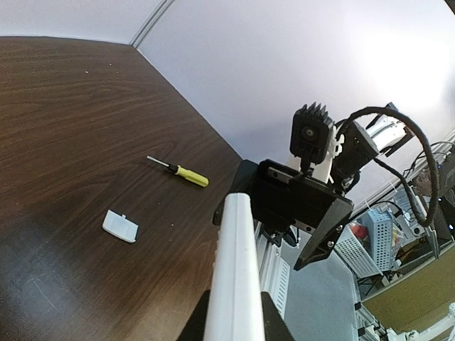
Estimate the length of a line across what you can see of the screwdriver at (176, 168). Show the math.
Physical size ≈ 14.0 cm
Edges: (147, 155), (208, 184)
Size in the image = √((208 − 147)² + (184 − 155)²) = 68 px
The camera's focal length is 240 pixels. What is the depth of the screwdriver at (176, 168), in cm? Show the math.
Depth = focal length × physical size / size in the image = 240 × 14.0 / 68 = 49.4 cm
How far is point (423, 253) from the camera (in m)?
2.33
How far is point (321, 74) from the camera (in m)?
0.67
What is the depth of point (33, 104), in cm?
28.3
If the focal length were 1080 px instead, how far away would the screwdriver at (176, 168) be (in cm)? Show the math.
Depth = focal length × physical size / size in the image = 1080 × 14.0 / 68 = 222.4 cm
